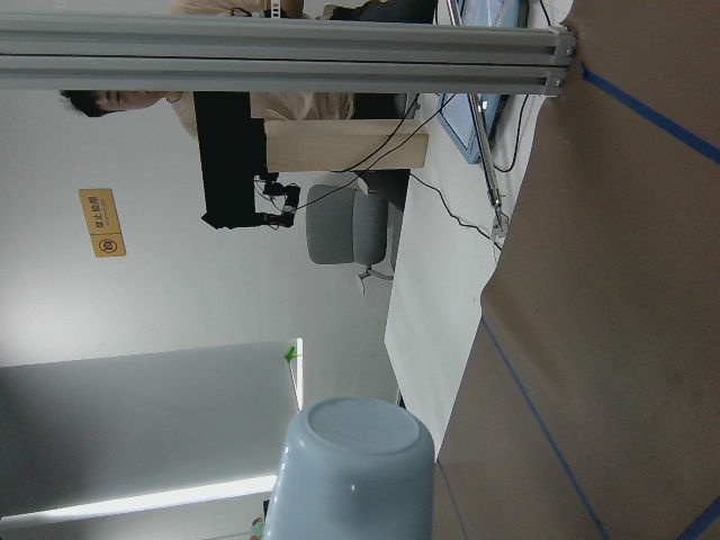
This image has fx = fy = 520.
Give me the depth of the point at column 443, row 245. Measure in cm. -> 123.2 cm
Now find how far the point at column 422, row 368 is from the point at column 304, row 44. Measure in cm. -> 108.3 cm
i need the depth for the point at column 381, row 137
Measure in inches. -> 49.9 in
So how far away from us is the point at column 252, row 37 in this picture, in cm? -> 47.8 cm
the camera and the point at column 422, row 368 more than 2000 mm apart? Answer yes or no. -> No
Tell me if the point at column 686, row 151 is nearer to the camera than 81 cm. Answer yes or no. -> Yes
